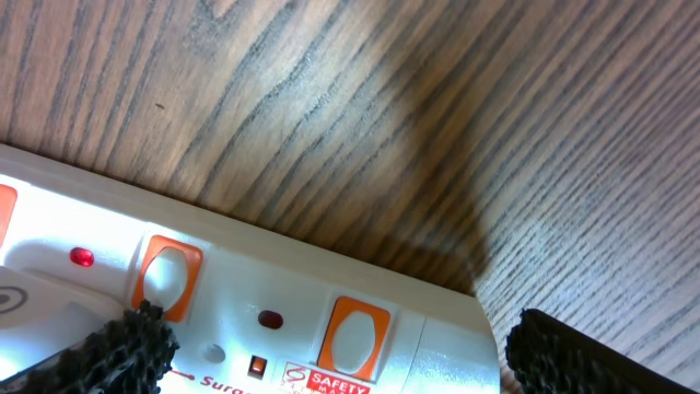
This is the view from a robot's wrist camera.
Where does the power strip at [298, 321] sit laterally compared with the fingertips in centimeters? Answer: 1.3 to the left
